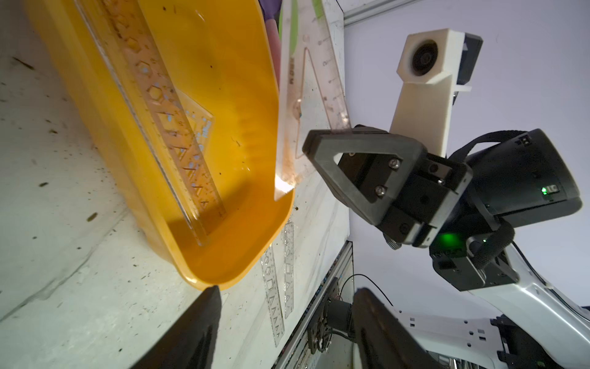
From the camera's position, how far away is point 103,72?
0.15m

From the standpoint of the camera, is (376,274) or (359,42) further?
(376,274)

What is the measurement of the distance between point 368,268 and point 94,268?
0.84 metres

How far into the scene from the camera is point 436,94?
15.5cm

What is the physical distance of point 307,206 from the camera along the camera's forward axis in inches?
17.99

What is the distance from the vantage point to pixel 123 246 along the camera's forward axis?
16.4cm

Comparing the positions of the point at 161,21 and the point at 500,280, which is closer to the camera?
the point at 161,21

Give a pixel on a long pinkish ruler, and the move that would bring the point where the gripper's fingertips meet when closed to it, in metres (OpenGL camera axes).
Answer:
(166,121), offset (-0.111, 0.101, -0.091)

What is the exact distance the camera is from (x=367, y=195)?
0.522 feet

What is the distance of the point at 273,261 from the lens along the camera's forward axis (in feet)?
1.13

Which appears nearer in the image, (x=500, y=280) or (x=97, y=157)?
(x=97, y=157)

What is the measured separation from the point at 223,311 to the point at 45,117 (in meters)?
0.23

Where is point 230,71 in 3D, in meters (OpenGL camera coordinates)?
(-0.071, 0.123, -0.245)

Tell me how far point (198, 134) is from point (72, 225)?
11.7 cm

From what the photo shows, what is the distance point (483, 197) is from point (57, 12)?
296mm

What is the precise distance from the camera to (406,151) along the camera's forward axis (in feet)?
0.48

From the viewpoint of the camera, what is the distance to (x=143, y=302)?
0.580 feet

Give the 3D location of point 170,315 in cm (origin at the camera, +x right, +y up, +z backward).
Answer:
(-11.4, -11.9, -19.7)

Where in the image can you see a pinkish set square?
(306,80)
